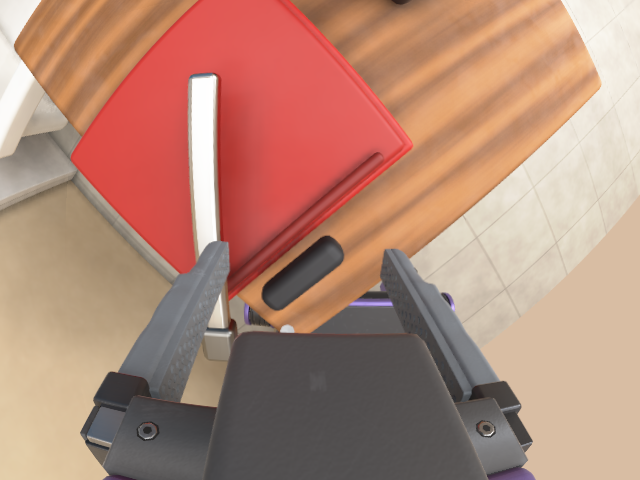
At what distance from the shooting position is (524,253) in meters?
1.29

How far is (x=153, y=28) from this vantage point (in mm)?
266

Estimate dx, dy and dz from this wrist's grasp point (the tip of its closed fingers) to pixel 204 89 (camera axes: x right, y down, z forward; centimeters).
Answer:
(-5.5, -9.2, -1.3)

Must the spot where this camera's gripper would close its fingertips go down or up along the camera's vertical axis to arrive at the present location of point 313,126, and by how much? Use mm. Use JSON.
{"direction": "up", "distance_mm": 88}

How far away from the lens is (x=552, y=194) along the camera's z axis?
46.88 inches

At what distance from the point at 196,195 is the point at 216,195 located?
1.2cm

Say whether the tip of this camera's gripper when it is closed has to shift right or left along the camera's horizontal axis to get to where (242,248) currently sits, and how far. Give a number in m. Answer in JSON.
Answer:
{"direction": "left", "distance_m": 0.052}

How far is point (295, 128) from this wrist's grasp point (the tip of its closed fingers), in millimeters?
98

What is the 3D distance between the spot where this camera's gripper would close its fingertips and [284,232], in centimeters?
7.0

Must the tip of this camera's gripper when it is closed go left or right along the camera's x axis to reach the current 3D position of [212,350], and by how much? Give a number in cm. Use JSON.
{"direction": "left", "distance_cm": 7.0}

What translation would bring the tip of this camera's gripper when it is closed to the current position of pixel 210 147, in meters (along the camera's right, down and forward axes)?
(-0.054, -0.062, 0.000)

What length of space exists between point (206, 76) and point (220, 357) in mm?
186

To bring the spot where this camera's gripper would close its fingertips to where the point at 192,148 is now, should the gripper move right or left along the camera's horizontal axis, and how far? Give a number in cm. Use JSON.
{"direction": "left", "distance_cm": 6.4}

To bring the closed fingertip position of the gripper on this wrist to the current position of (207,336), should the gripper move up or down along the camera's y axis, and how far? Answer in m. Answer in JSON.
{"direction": "down", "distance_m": 0.057}

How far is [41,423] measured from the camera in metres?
0.46

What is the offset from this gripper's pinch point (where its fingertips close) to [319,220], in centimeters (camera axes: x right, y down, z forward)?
(0.7, -2.6, 8.7)

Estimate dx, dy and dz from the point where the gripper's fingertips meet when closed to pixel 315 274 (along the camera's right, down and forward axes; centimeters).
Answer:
(0.4, 1.5, 7.1)

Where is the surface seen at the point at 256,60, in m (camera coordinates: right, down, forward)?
(-0.043, -0.121, 0.192)

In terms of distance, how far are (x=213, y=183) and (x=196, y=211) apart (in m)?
0.02

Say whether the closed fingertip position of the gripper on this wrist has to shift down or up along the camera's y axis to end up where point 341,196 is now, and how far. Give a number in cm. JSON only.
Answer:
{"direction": "up", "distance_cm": 4.1}
